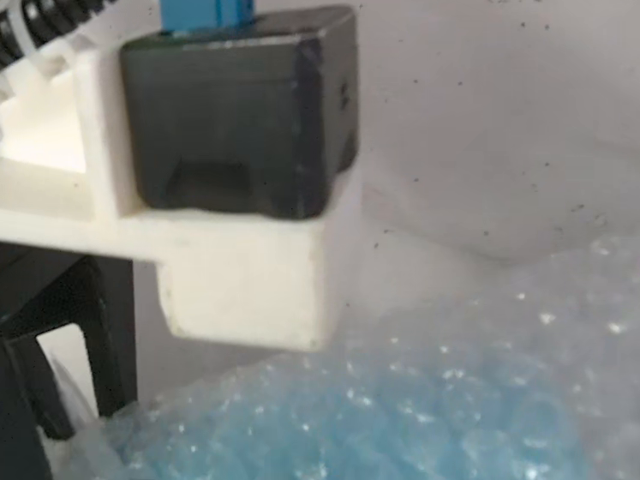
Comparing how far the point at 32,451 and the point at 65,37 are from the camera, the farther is the point at 32,451.
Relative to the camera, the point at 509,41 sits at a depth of 25.7 cm.
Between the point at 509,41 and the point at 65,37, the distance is 20.1 cm.
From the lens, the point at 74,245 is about 8.8 cm away.
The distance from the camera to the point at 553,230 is 22.2 cm.
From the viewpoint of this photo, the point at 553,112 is 24.0 cm away.
